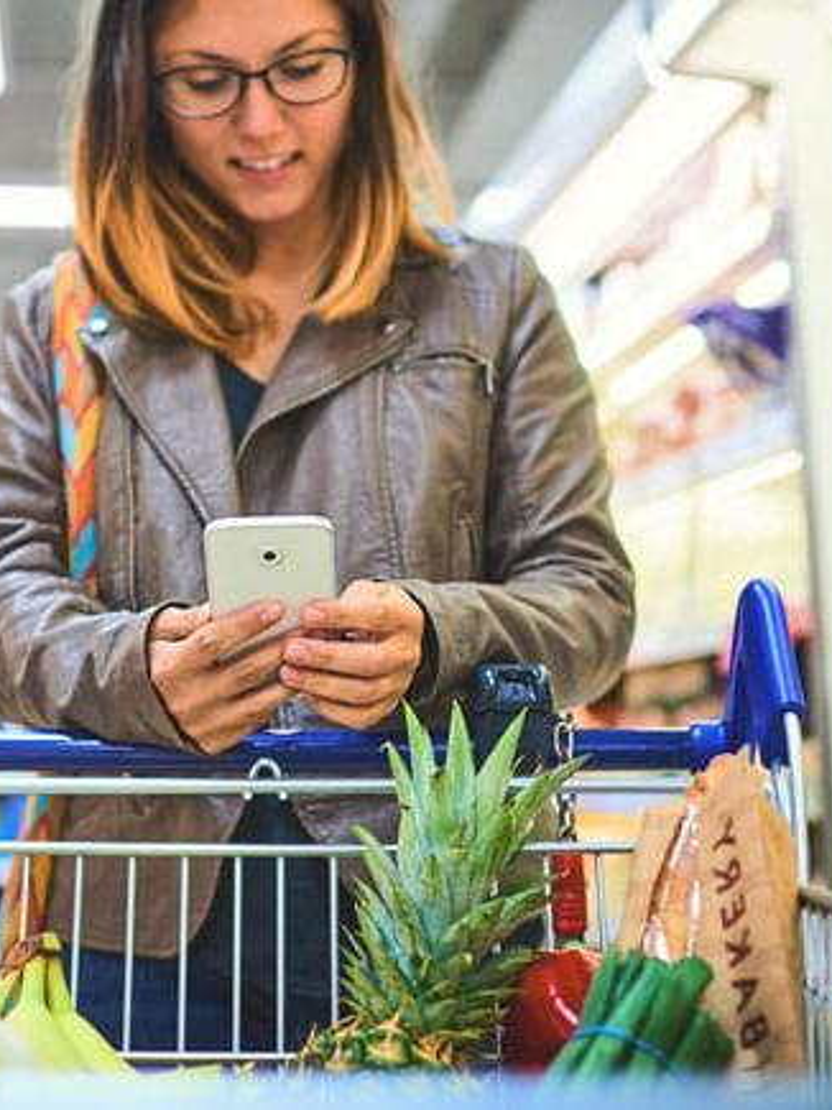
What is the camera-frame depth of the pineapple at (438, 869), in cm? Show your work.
Edge pixels: (459, 706), (363, 1071)
Physical size parallel to the image plane ≈ 20.7 cm
Apparent size = √((459 - 363)² + (1071 - 706)²) = 377 px
Focal length ≈ 1560 px
Distance = focal length · physical size / apparent size = 1560 · 20.7 / 377 = 85.7 cm
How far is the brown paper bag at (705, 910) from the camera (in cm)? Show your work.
Edge pixels: (726, 754), (738, 1069)
Physical size parallel to the image plane ≈ 17.5 cm
Apparent size = √((738 - 726)² + (1069 - 754)²) = 315 px
Distance = focal length · physical size / apparent size = 1560 · 17.5 / 315 = 86.7 cm
